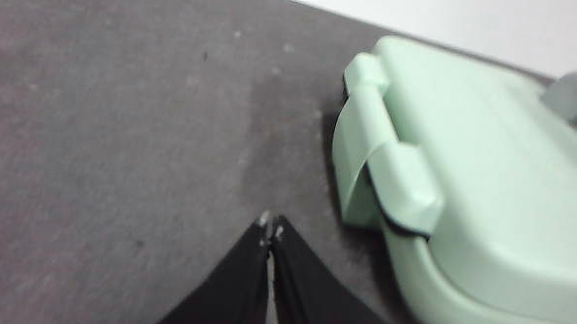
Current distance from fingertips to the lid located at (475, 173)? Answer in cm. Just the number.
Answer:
16.0
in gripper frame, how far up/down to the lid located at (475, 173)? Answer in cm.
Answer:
3.8 down
